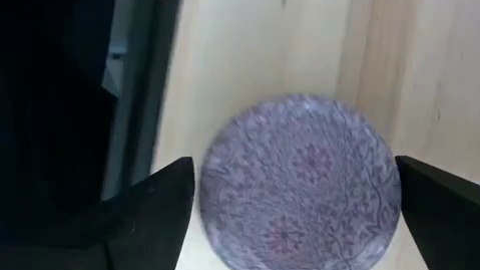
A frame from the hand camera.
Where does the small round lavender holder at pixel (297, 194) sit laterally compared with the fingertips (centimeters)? left: 0.3
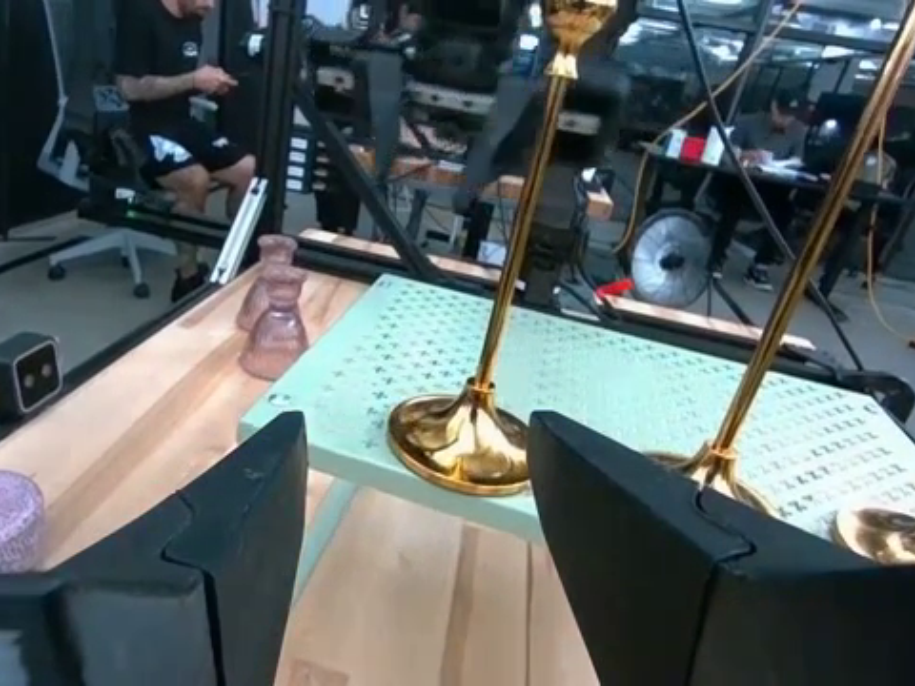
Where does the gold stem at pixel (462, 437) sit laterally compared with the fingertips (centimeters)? right: 2.5
